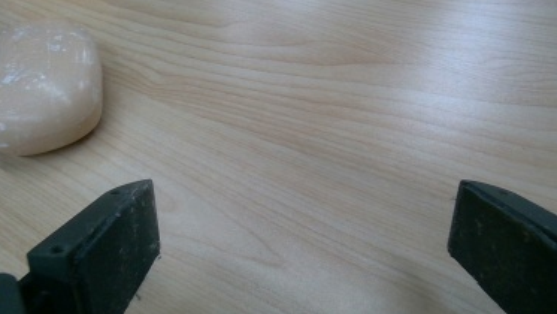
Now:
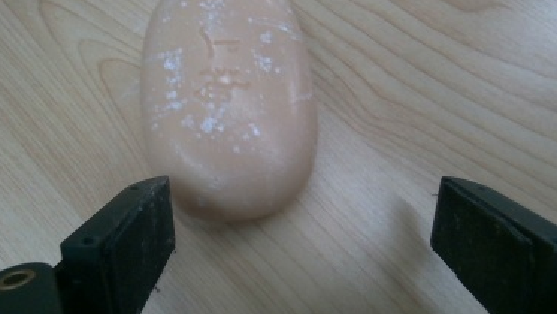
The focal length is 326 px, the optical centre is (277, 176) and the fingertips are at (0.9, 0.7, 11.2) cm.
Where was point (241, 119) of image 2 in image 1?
[33, 72]
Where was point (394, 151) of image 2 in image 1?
[170, 98]
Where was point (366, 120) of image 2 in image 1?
[152, 87]
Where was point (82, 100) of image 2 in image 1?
out of view
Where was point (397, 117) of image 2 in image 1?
[174, 81]
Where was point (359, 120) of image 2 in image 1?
[147, 88]
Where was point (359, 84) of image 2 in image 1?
[148, 71]
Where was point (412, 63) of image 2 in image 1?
[184, 55]
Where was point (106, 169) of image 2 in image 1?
out of view
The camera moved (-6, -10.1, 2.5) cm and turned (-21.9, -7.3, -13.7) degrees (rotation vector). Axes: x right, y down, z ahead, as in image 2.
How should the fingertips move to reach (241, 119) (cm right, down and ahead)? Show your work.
Same point in image 1: (33, 72)
Lens distortion: small
Without the rotation = (33, 72) rotated by (21.9, 7.3, 13.7) degrees = (91, -140)
Shift in y = -140 - 119 = -259 px
Pixels from centre = -140 - 176 = -316 px
Depth = (focal length * move down - pixels from centre * move ahead) / shift = (326 * (-10.1) - (-316) * 2.5) / (-259) = (-3292.6 - (-790)) / (-259) = -2502.6 / (-259) = 9.7 cm
Right of the camera = (x - centre x) * depth / focal length = (241 - 277) * 9.7 / 326 = -1.1 cm
Down from the camera = (y - centre y) * depth / focal length = (119 - 176) * 9.7 / 326 = -1.7 cm
From the fingertips = (right, down, depth) - fingertips = (-1.1, -1.7, 9.7) - (0.9, 0.7, 11.2) = (-2.0, -2.4, -1.5) cm
Between the fingers? no
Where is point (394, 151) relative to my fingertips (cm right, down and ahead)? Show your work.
Same point in image 1: (170, 98)
Lens distortion: small
Without the rotation = (170, 98) rotated by (21.9, 7.3, 13.7) degrees = (239, -73)
Shift in y = -73 - 151 = -224 px
Pixels from centre = -73 - 176 = -249 px
Depth = (focal length * move down - pixels from centre * move ahead) / shift = (326 * (-10.1) - (-249) * 2.5) / (-224) = (-3292.6 - (-622.5)) / (-224) = -2670.1 / (-224) = 11.9 cm
Right of the camera = (x - centre x) * depth / focal length = (394 - 277) * 11.9 / 326 = 4.3 cm
Down from the camera = (y - centre y) * depth / focal length = (151 - 176) * 11.9 / 326 = -0.9 cm
From the fingertips = (right, down, depth) - fingertips = (4.3, -0.9, 11.9) - (0.9, 0.7, 11.2) = (3.4, -1.6, 0.7) cm
Between the fingers? maybe
